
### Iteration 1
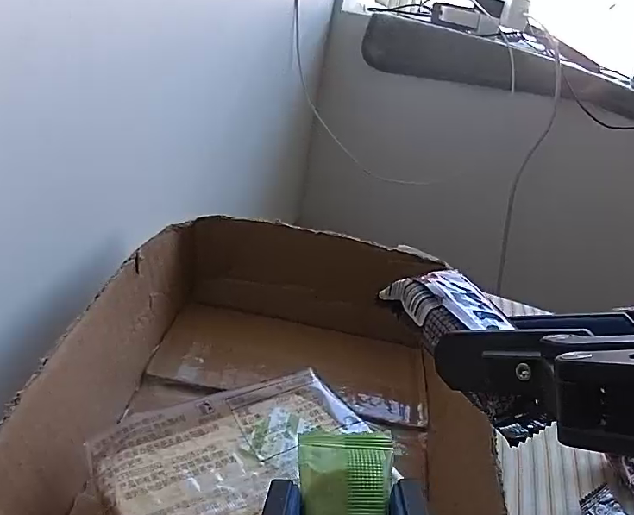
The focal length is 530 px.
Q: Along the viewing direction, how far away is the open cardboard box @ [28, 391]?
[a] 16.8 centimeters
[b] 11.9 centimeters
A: [a]
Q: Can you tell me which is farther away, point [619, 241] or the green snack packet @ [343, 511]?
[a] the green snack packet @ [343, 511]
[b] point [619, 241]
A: [b]

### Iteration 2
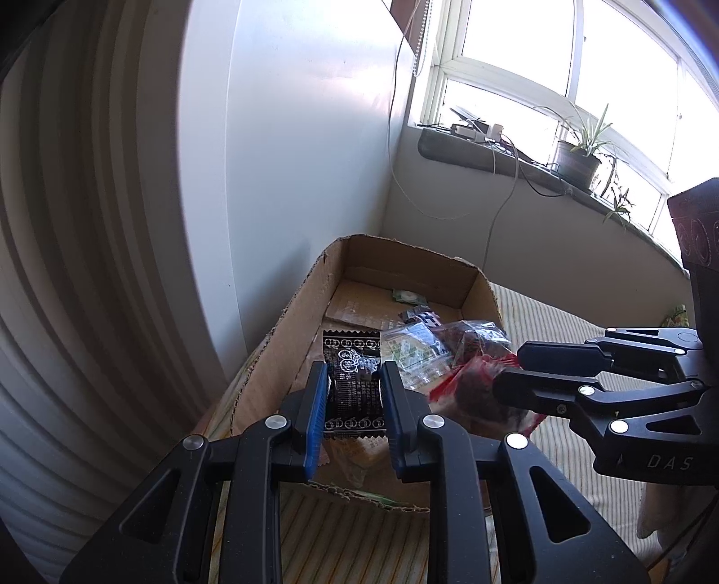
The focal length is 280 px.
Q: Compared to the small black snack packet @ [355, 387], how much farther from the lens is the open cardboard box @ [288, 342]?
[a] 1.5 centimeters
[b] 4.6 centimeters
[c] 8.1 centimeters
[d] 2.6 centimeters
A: [c]
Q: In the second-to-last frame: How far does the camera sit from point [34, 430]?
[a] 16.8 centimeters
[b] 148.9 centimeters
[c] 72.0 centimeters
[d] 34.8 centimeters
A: [a]
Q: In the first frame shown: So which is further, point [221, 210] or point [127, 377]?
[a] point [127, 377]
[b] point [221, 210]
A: [b]
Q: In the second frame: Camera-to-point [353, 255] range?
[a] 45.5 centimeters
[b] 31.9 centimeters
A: [b]
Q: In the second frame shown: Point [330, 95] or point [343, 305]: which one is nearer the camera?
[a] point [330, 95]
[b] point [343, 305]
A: [a]
